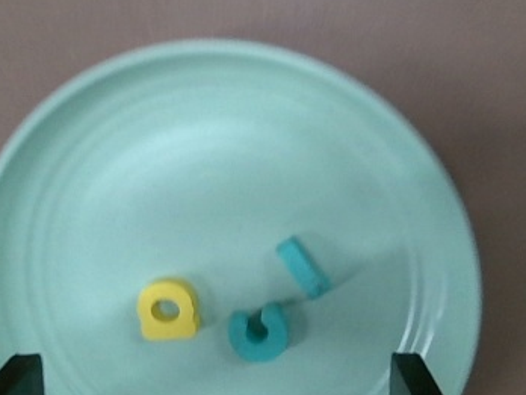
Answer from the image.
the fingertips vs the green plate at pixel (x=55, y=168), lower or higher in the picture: lower
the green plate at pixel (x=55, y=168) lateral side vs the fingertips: left
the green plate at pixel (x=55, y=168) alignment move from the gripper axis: left 7.1 centimetres; up 4.6 centimetres
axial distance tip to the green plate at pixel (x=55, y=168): 7.6 centimetres
